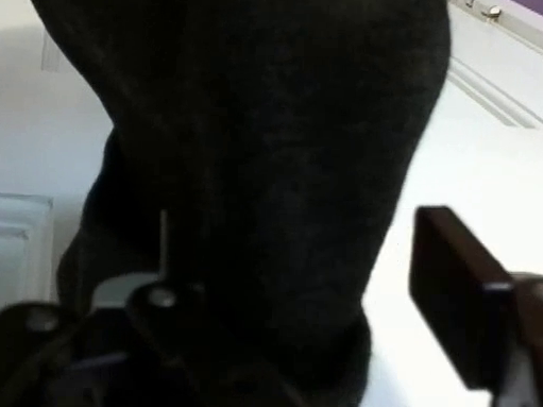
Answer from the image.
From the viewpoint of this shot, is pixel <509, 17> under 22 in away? No
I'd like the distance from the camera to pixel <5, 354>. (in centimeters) 10.6 cm
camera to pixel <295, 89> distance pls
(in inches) 6.2 in
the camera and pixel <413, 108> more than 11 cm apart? Yes
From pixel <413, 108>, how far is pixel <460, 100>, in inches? 20.3 in
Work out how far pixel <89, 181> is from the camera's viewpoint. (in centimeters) 39.6 cm
